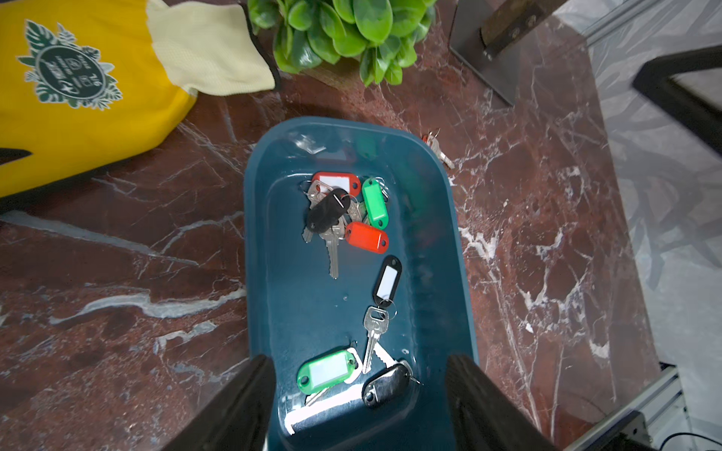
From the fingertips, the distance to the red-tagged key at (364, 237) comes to 15.0 cm.
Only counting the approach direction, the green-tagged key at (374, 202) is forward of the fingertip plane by 17.0 cm.
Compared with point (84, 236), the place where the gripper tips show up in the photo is lower.
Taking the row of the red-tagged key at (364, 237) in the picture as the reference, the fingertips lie below it.
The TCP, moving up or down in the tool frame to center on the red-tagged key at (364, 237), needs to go 3.0 cm down.
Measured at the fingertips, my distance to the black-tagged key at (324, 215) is 14.6 cm.
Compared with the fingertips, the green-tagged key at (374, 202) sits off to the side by 1.5 cm to the right.
